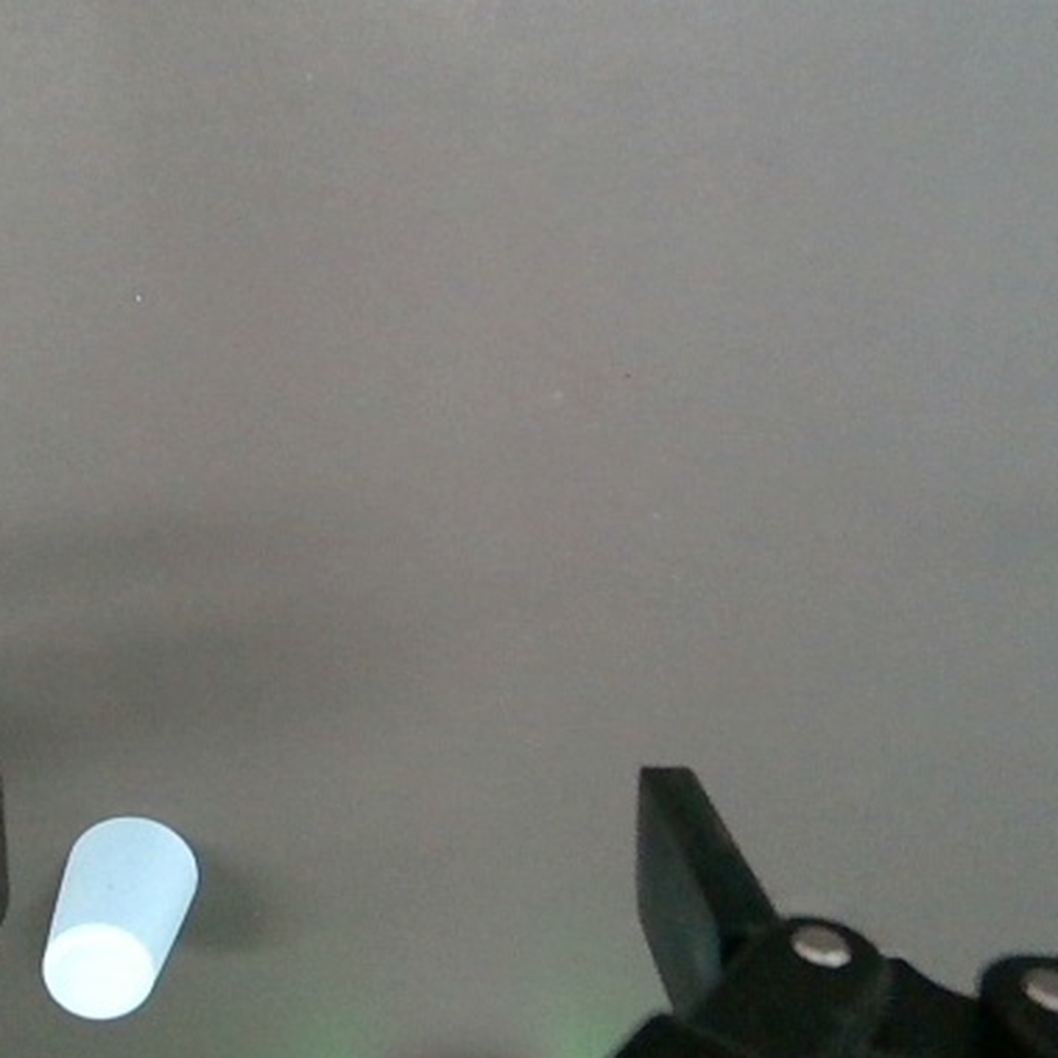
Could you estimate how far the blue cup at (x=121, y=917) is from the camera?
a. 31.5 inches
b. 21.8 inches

b

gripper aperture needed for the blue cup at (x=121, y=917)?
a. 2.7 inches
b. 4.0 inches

a

